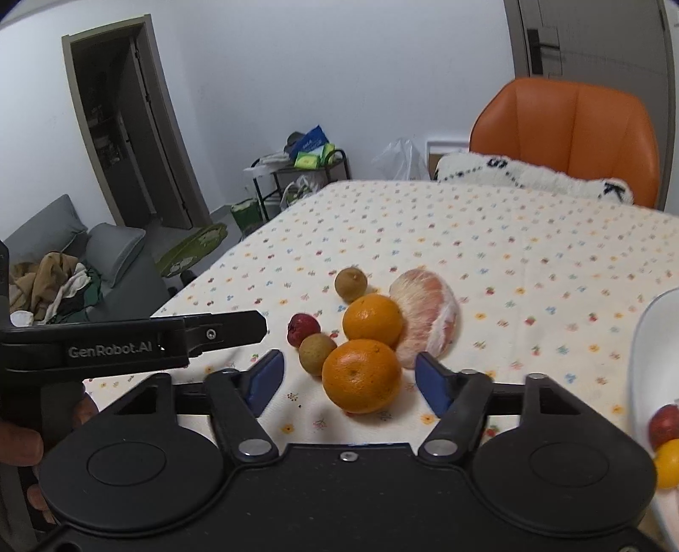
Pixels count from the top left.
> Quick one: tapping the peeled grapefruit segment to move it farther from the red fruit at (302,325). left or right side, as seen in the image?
left
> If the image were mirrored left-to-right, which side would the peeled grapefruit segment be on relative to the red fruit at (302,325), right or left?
left
